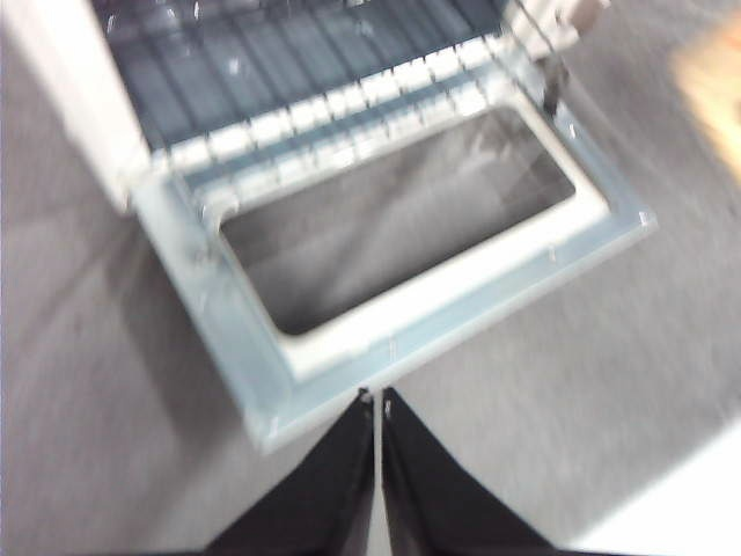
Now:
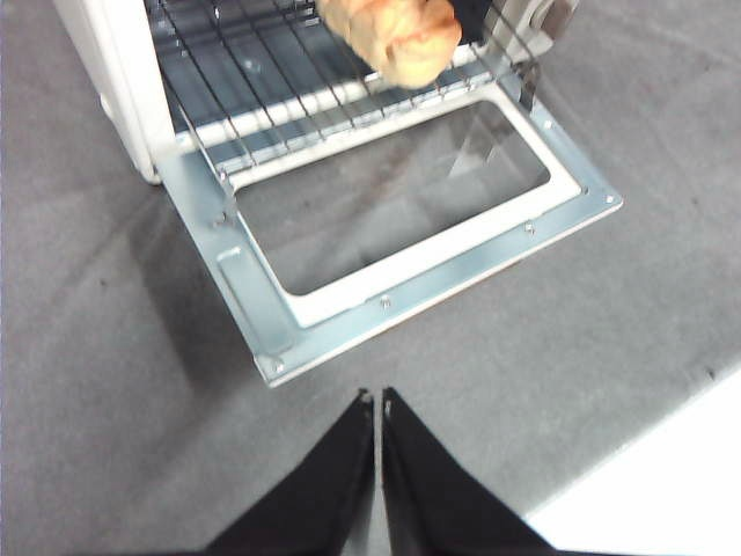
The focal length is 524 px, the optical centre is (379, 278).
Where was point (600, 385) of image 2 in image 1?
[626, 422]
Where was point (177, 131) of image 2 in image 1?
[154, 150]
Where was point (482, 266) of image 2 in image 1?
[498, 298]
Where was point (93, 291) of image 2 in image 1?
[67, 329]
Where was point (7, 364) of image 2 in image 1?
out of view
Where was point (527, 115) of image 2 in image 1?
[550, 120]
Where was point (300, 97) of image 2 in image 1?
[289, 107]
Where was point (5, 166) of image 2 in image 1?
out of view
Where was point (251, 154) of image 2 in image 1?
[240, 172]
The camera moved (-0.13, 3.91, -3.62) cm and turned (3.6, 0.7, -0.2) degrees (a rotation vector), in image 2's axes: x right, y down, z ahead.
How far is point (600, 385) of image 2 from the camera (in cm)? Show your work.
In image 1: (626, 422)
Lens distortion: small
Corrected for the turn = (626, 422) rotated by (-3.6, -0.7, 0.2) degrees = (622, 458)
Parallax in y = 458 − 385 = 73 px
Pixels from centre = 458 − 278 = 180 px
Depth = (focal length × move down − pixels from centre × move ahead) ÷ parallax = (524 × 3.91 − 180 × (-3.62)) ÷ 73 = (2048.84 − (-651.6)) ÷ 73 = 2700.44 ÷ 73 = 37.0 cm
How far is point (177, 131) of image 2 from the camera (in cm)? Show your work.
In image 1: (154, 150)
Lens distortion: small
Corrected for the turn = (154, 150) rotated by (-3.6, -0.7, 0.2) degrees = (150, 183)
Parallax in y = 183 − 131 = 52 px
Pixels from centre = 183 − 278 = -95 px
Depth = (focal length × move down − pixels from centre × move ahead) ÷ parallax = (524 × 3.91 − (-95) × (-3.62)) ÷ 52 = (2048.84 − 343.9) ÷ 52 = 1704.94 ÷ 52 = 32.8 cm
